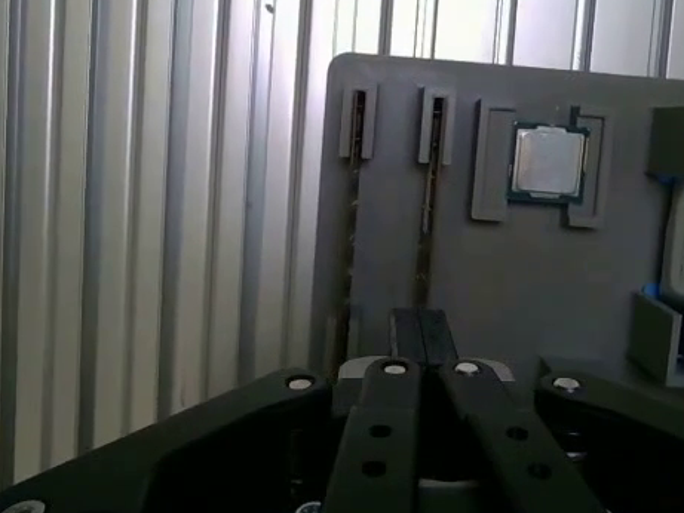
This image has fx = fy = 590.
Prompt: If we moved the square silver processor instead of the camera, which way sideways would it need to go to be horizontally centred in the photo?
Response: left

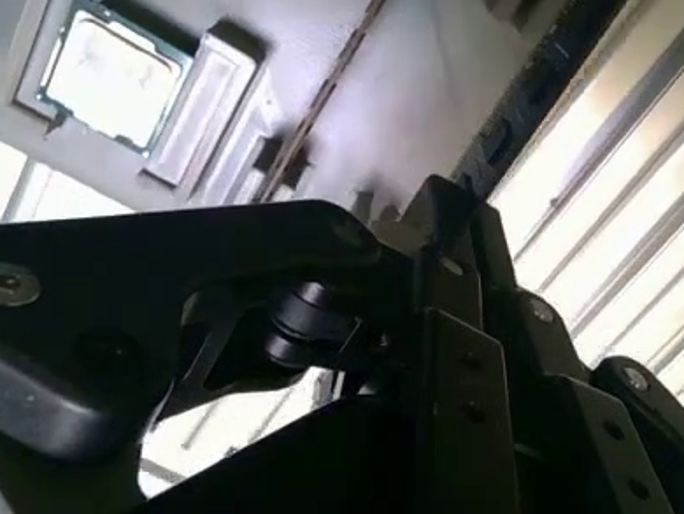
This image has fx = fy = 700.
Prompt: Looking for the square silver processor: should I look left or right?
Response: left

